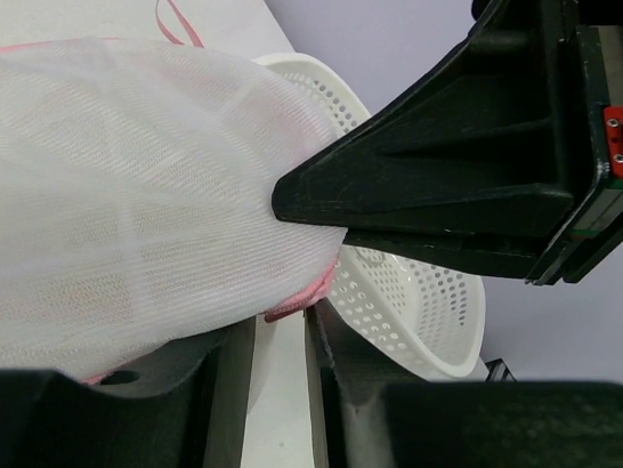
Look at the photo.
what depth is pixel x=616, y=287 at 23.1 in
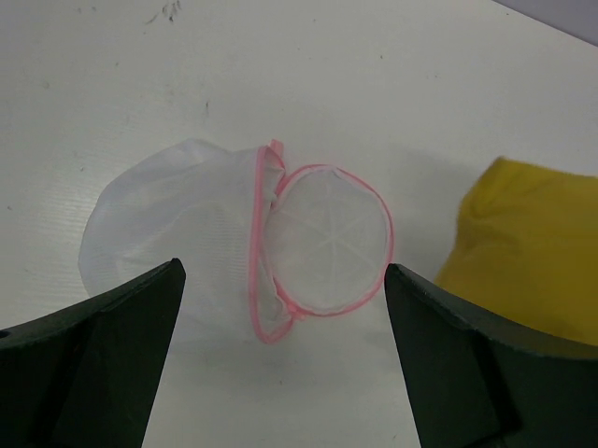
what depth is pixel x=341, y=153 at 16.4 in
